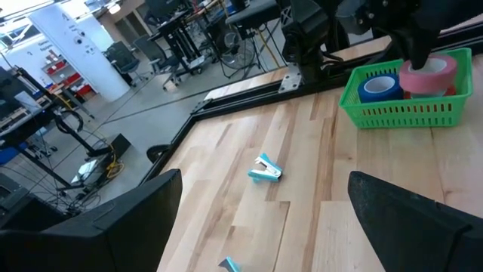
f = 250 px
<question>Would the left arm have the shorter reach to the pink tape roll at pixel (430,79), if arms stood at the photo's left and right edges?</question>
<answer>no</answer>
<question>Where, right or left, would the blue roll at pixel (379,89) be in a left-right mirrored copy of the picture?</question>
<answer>left</answer>
